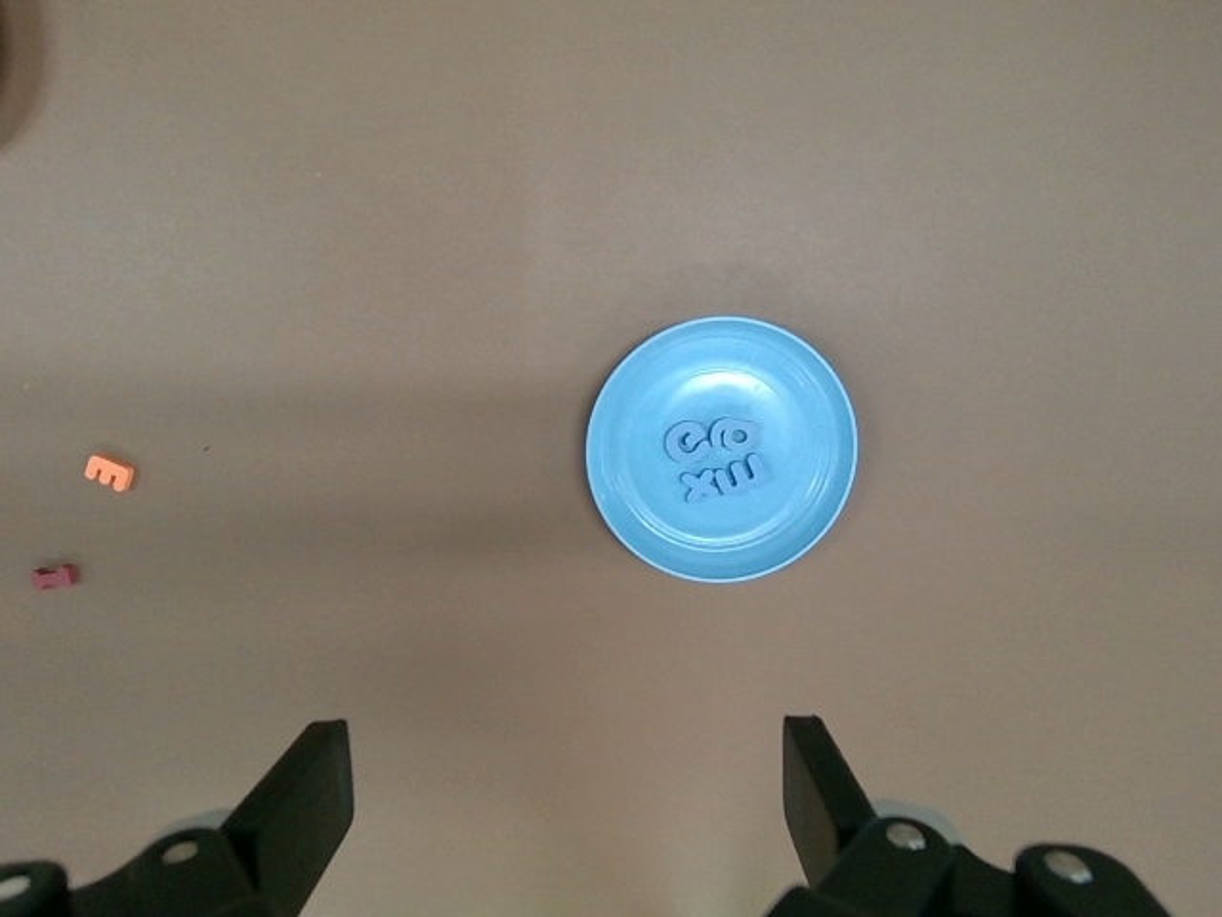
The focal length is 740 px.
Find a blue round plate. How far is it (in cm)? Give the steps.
Pixel: (722, 428)
Opposite edges: (587, 449), (856, 449)
Apparent span = 856 - 587 = 269 px
Actual span ≈ 19.7 cm
Depth = focal length * actual span / apparent span = 740 * 19.7 / 269 = 54.2 cm
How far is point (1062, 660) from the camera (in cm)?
58.9
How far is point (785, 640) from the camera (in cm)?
59.2
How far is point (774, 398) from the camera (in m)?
0.550
